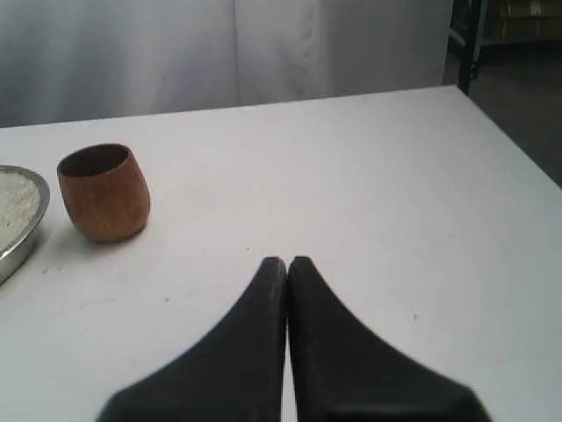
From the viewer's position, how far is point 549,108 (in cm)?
217.6

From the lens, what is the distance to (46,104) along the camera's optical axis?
2.888ft

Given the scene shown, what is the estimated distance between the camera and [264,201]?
18.35 inches

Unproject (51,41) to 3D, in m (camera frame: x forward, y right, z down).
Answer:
(0.820, -0.430, -0.284)

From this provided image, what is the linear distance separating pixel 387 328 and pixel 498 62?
2.88 m

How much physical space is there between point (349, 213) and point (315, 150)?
0.14m

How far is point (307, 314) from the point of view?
0.295 ft

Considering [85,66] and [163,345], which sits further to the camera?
[85,66]

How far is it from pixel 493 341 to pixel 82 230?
1.162 ft

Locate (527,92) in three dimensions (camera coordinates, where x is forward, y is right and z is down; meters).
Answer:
(2.338, 1.318, -0.538)

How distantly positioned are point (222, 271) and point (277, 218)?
0.285ft

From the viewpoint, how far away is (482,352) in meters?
0.30

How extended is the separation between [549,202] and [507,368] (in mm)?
213

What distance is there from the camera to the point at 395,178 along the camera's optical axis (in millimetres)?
488

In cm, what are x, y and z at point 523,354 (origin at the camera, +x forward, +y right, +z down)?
(29.8, 16.6, 11.0)

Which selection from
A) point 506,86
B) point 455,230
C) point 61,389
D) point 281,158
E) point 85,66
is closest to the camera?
point 61,389

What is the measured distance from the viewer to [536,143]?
6.240 feet

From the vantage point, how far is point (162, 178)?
1.709 ft

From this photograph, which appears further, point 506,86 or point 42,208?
point 506,86

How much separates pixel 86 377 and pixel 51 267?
136 millimetres

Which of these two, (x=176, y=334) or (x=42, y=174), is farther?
(x=42, y=174)

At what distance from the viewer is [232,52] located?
0.84 metres

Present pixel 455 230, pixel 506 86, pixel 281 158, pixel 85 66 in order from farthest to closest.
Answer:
pixel 506 86 → pixel 85 66 → pixel 281 158 → pixel 455 230
